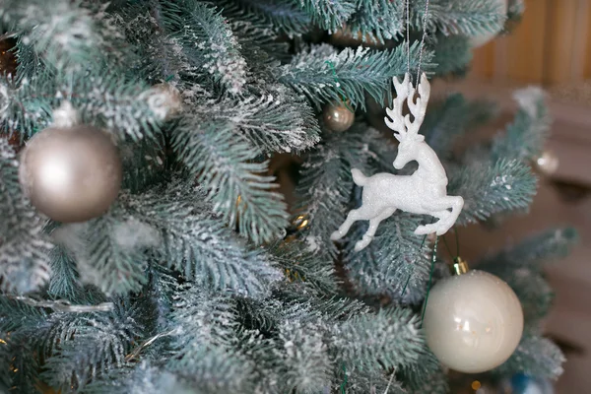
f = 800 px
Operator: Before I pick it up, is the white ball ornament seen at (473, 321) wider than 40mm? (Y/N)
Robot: Y
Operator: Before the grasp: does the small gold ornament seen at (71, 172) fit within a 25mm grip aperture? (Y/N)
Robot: N
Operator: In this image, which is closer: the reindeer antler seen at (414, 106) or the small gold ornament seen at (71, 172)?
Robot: The small gold ornament sits closer.
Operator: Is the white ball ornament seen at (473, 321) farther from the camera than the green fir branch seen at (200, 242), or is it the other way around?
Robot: That would be the white ball ornament.
